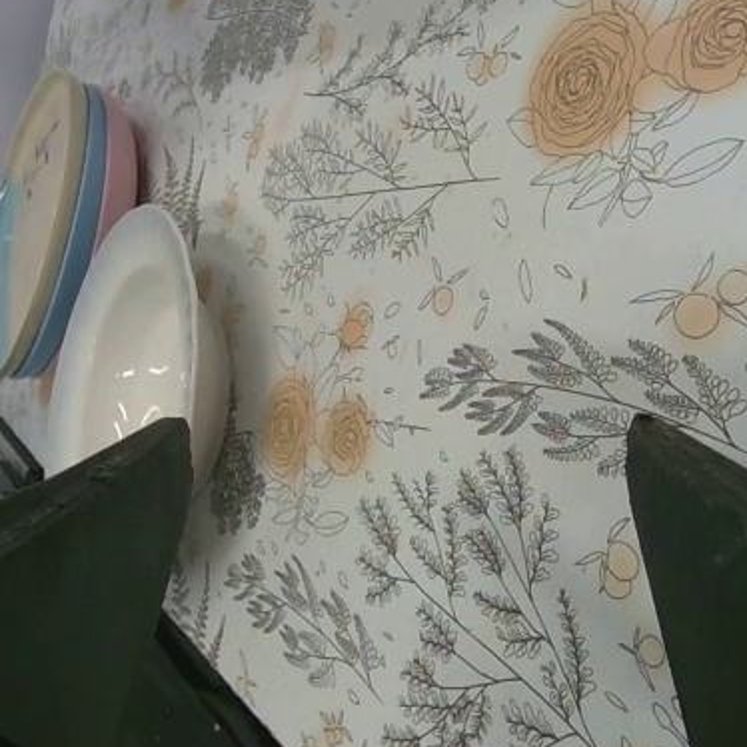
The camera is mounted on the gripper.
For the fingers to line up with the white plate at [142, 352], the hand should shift 14 centimetres left.
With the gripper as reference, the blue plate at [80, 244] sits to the left.
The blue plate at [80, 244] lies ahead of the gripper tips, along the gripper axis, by 24 centimetres.
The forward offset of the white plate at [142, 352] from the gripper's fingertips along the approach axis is 17 centimetres.
